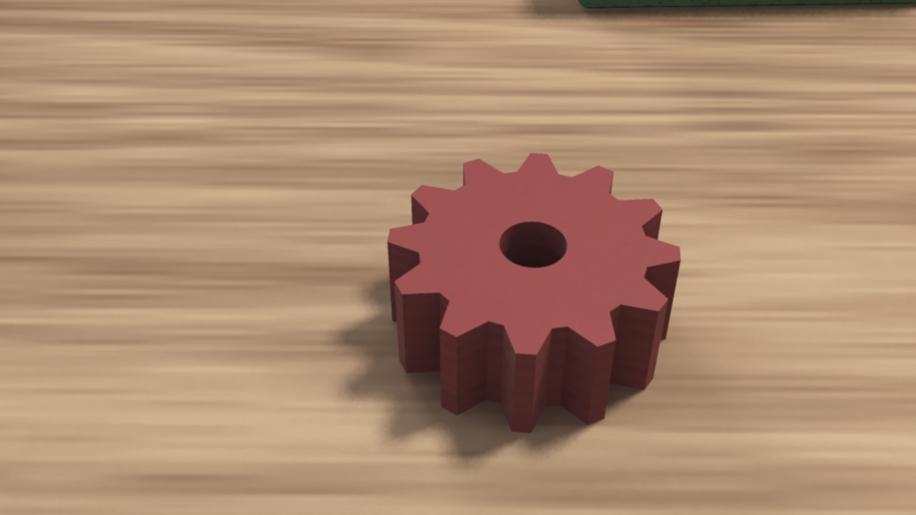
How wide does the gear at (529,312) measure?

5.3 cm

